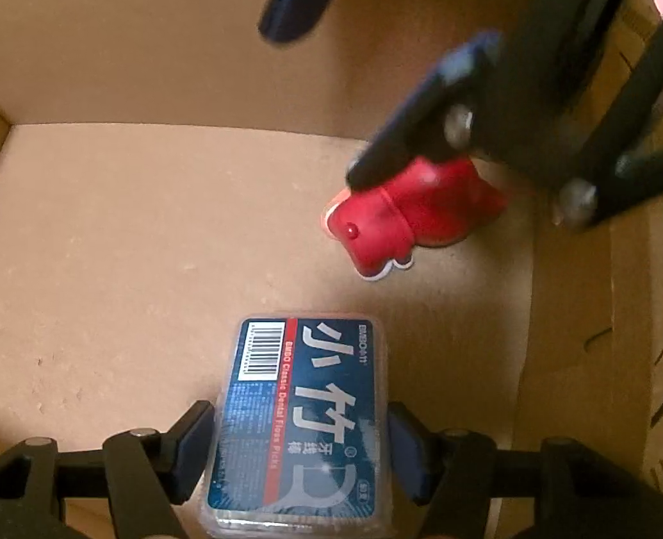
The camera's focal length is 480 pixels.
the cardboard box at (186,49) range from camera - 18.2 cm
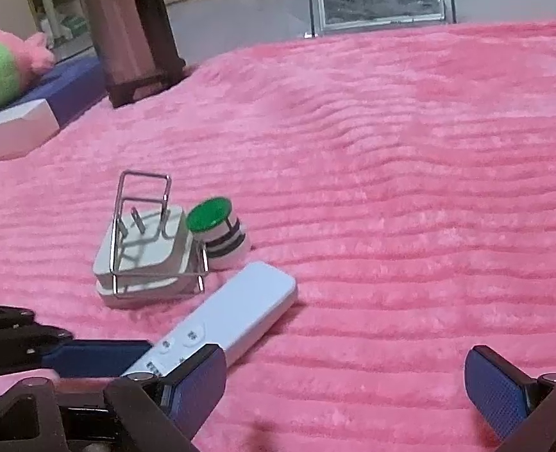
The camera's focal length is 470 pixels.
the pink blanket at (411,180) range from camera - 28.8 cm
